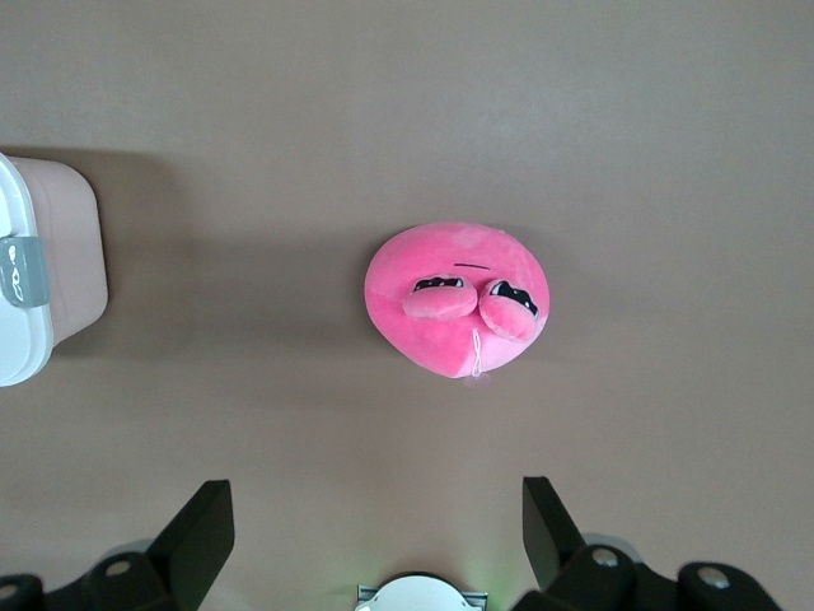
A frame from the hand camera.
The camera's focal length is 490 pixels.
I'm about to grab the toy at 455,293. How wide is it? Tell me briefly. Probably around 17.1 cm.
